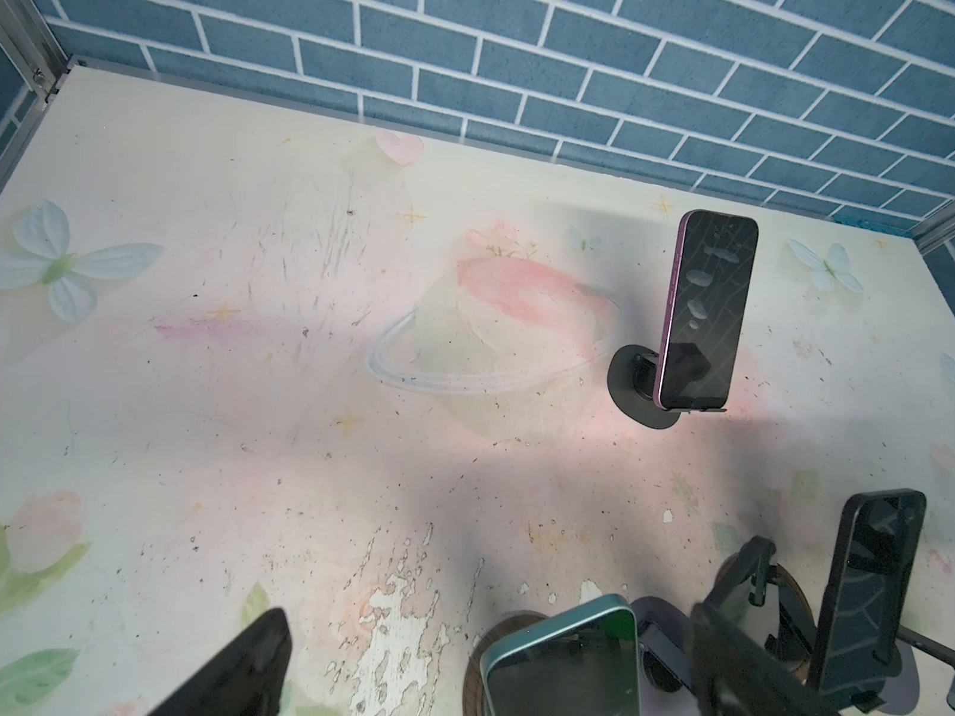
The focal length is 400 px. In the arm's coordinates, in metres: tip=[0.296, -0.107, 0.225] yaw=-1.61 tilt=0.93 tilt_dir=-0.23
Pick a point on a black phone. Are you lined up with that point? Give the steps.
Black phone: pixel (856, 657)
Going straight down, the gripper lands at: (403, 604)
Error right in the image: about 0.299 m
Error up in the image: about -0.032 m
Image right, in the arm's axes = (cos(yaw), sin(yaw)) = (cos(-1.61), sin(-1.61)) = (-0.039, -0.999)
Image up, in the arm's axes = (-sin(yaw), cos(yaw)) = (0.999, -0.039)
Move = error right * image right + error up * image up = 0.299 * (-0.039, -0.999) + (-0.032) * (0.999, -0.039) = (-0.044, -0.297) m
New position = tip + move = (0.296, -0.107) + (-0.044, -0.297) = (0.252, -0.404) m
Length of the move = sqrt((-0.044)^2 + (-0.297)^2) = 0.300 m
Lined up (within 0.02 m)? 0.300 >= 0.02, so no
